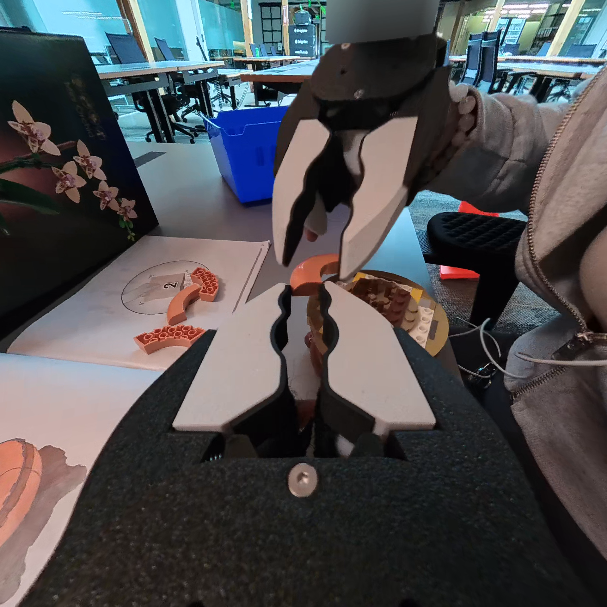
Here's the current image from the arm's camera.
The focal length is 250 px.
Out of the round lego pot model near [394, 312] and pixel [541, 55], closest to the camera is the round lego pot model near [394, 312].
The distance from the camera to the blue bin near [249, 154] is 35.8 cm.
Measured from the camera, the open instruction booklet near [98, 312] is 24.1 cm away.
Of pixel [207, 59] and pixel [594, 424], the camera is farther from pixel [207, 59].
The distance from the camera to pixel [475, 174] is 22.4 cm.
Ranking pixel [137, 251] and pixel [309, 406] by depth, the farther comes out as pixel [137, 251].
